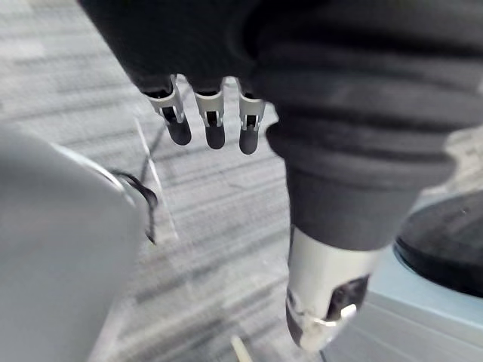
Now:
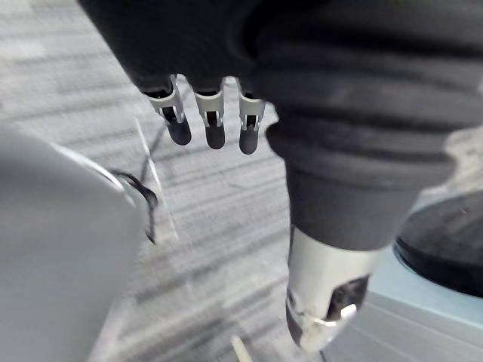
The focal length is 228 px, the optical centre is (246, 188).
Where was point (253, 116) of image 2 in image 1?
on the gripper
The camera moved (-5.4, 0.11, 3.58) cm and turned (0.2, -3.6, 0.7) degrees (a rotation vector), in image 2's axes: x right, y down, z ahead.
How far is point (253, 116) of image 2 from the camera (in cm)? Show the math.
Match in image 1: it moves with the camera, so can't triangulate
Depth by eye ≈ 15.4 cm
